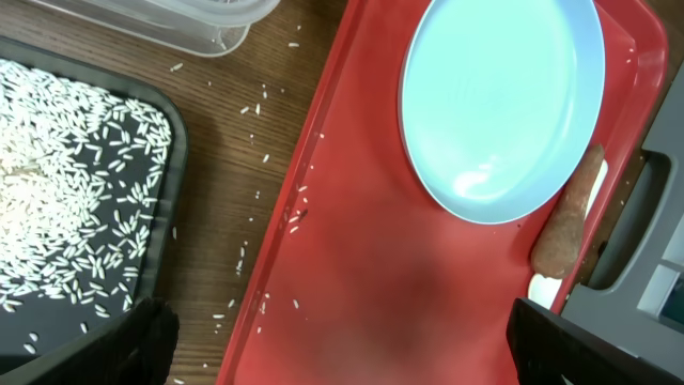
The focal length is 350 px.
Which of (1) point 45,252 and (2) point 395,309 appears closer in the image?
(1) point 45,252

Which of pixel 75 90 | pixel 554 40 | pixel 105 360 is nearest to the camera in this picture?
pixel 105 360

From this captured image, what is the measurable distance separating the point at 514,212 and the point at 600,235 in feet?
0.51

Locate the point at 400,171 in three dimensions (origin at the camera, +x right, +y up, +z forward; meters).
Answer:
(0.041, 0.016, 0.245)

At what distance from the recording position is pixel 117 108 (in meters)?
0.17

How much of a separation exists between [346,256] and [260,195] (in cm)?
7.6

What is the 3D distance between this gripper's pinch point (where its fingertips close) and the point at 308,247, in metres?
0.14

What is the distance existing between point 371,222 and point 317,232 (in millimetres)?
40

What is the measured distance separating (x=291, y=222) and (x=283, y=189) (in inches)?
0.87

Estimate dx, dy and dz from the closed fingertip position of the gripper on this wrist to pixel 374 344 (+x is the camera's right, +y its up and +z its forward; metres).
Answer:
(0.027, -0.086, 0.179)

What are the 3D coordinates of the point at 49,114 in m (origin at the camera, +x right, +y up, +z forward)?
(-0.141, 0.038, 0.165)

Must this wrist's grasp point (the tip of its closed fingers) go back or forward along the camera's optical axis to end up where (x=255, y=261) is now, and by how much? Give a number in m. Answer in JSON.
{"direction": "forward", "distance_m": 0.129}

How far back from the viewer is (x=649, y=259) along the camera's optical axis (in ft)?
1.05

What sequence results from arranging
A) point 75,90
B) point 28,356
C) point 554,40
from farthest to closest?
point 554,40, point 28,356, point 75,90

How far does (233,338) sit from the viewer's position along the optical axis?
23.0cm

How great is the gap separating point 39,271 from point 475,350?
13.10 inches

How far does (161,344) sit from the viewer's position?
0.292ft

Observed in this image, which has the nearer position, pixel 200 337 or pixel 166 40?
pixel 166 40

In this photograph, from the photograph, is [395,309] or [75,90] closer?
[75,90]

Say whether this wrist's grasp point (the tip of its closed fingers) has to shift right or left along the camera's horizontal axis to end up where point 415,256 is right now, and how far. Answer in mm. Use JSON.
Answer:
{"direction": "right", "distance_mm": 57}

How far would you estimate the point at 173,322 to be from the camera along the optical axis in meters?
0.10

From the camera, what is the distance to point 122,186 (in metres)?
0.18

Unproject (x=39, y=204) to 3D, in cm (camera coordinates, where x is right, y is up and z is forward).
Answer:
(-15.2, -0.5, 17.2)

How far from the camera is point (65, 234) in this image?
18.0 cm

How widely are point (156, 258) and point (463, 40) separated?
242 millimetres

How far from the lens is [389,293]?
0.878 feet

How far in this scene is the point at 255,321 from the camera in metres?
0.23
